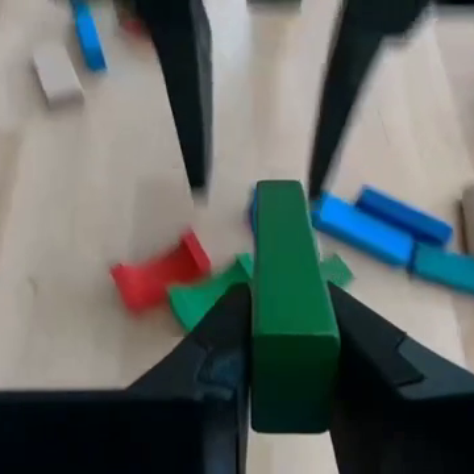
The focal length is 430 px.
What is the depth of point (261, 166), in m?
0.350
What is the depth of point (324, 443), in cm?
26.7
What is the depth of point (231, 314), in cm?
8.6
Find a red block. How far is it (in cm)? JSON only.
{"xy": [178, 267], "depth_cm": 29.2}
